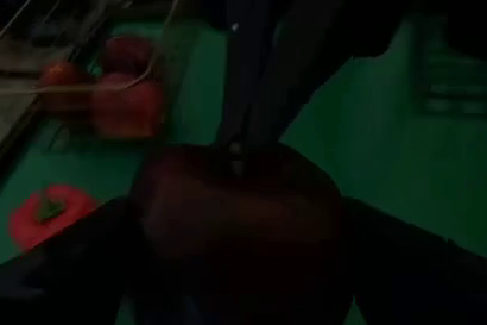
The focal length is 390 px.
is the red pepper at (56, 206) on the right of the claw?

no

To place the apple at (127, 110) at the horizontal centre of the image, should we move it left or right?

right

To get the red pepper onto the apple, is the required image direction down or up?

up

